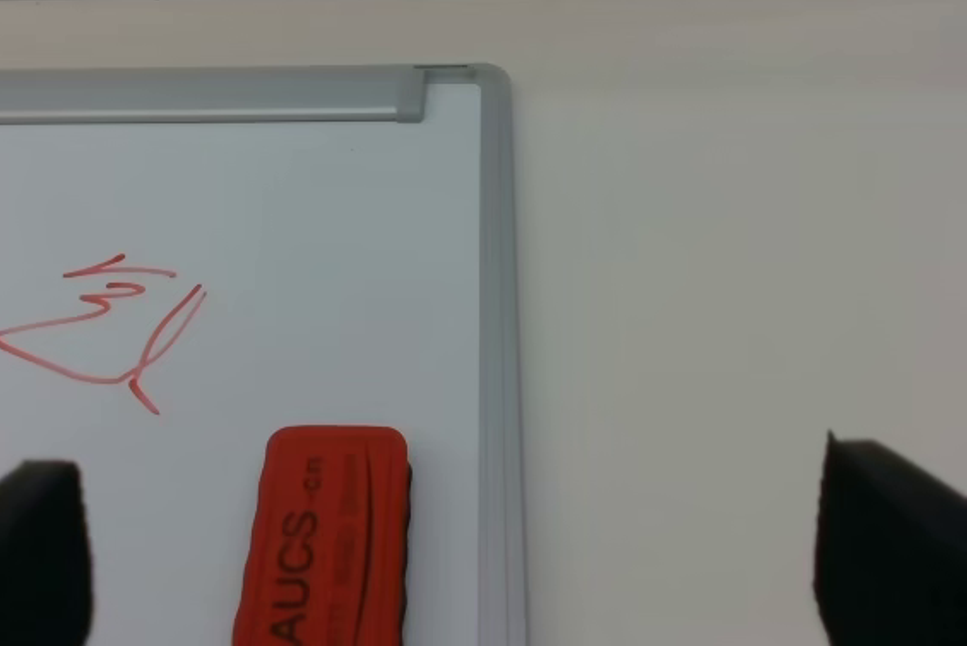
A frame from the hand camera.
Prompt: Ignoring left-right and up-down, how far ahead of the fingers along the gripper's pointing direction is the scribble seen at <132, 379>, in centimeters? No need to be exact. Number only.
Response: 31

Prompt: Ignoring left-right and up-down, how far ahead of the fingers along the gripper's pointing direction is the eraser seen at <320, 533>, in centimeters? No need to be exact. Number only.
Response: 22

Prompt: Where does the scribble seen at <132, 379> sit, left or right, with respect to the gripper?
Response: left

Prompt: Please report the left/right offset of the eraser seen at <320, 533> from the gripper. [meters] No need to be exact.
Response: 0.03 to the left

